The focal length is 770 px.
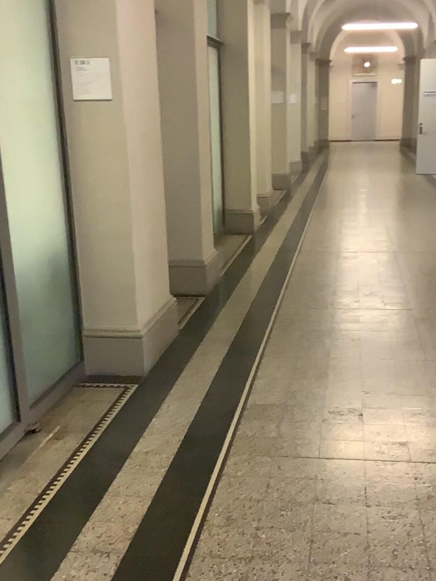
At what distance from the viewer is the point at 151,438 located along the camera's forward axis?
3.62 metres

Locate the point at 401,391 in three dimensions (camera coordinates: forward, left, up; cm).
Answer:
(405, -98, -54)

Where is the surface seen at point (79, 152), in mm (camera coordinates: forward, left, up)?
(4307, 755, 753)

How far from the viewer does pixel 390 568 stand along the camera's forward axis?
2494mm

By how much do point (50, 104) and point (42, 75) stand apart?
19cm

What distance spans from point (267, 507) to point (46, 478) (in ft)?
3.14

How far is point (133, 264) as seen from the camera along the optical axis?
4.44 m

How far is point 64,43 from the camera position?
4193mm

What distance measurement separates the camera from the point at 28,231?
3879mm

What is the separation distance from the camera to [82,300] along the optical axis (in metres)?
4.57

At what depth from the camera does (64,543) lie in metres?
2.74

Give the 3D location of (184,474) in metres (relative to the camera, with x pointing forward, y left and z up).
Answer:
(3.25, 0.14, -0.78)

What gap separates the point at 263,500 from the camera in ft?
9.84

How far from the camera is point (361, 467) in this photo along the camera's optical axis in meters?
3.23
